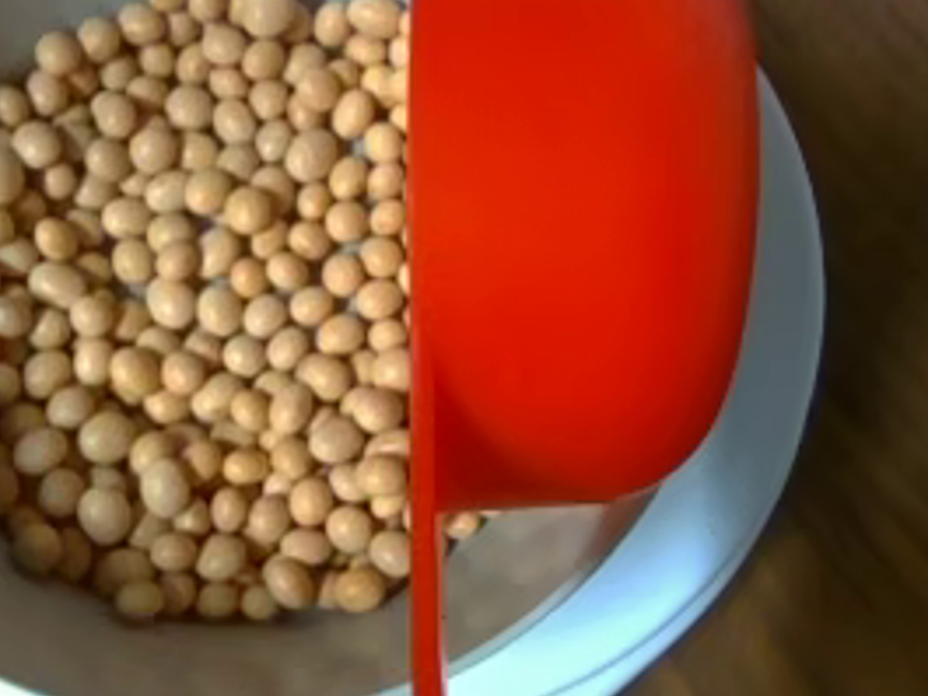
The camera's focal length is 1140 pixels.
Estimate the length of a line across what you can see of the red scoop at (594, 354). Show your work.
Actual span ≈ 2.8 cm
Endpoints: (414, 354), (737, 354)
Span in the image = 737 − 414 = 323 px
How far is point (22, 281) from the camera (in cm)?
16.6
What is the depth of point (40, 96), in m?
0.17
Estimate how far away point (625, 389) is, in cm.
9.5
